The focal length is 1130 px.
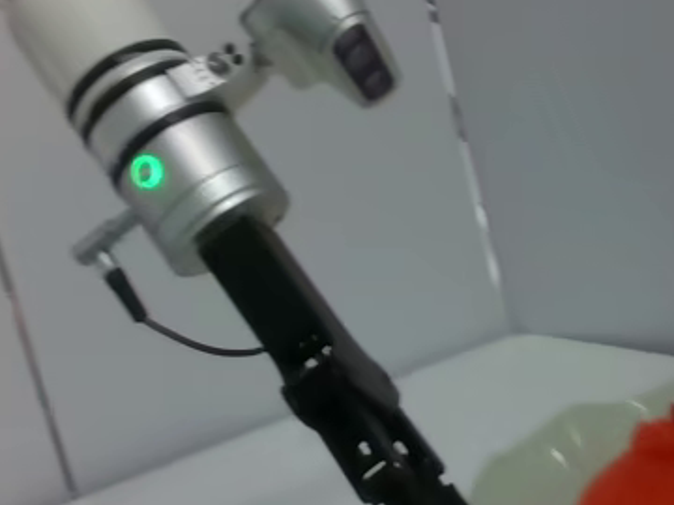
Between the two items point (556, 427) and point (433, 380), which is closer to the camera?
point (556, 427)

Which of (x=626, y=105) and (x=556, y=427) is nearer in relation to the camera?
(x=556, y=427)

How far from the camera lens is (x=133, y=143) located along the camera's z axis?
0.482 m

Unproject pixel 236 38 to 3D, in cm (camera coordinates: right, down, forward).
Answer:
(-7.9, -17.1, 91.9)

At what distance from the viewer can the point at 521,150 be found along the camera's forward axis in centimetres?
94.3

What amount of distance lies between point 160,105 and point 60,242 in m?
0.427

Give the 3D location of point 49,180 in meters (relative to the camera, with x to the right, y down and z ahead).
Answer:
(-0.215, -0.054, 0.877)

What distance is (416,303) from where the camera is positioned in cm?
100.0

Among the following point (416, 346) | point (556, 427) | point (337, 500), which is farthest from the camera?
point (416, 346)

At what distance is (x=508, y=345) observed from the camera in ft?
3.250

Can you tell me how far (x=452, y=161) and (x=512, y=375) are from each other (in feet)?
0.694

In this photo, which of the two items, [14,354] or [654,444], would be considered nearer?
[654,444]

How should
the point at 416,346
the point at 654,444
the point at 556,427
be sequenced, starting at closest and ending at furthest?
the point at 654,444
the point at 556,427
the point at 416,346

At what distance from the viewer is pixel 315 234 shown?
96.0cm

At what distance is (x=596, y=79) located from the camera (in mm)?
837

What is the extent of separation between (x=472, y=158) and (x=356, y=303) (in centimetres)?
16.8

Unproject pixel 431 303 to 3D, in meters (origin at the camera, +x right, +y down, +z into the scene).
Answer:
(0.084, 0.046, 1.006)

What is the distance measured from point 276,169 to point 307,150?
0.032 metres

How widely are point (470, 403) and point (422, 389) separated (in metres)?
0.077

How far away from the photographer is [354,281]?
97.7cm

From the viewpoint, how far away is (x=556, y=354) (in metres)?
0.914

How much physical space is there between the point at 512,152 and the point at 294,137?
0.602 feet

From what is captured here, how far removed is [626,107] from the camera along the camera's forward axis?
818mm
